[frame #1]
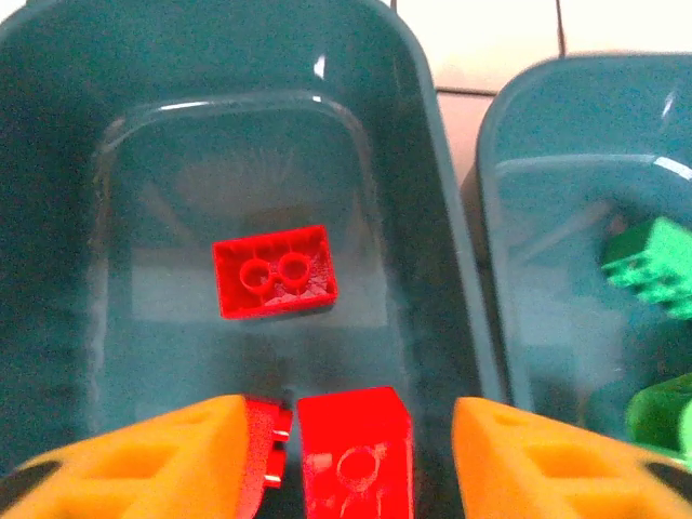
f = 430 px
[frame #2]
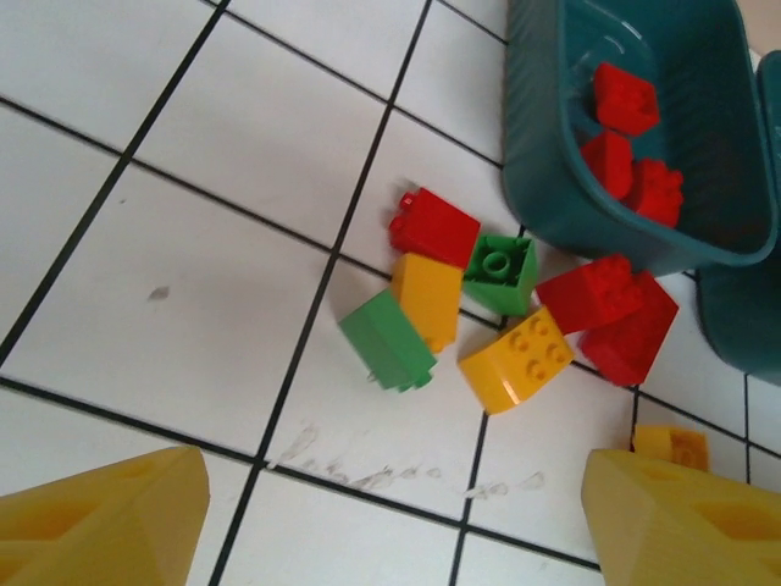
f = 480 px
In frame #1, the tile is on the right.
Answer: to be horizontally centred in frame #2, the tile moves right.
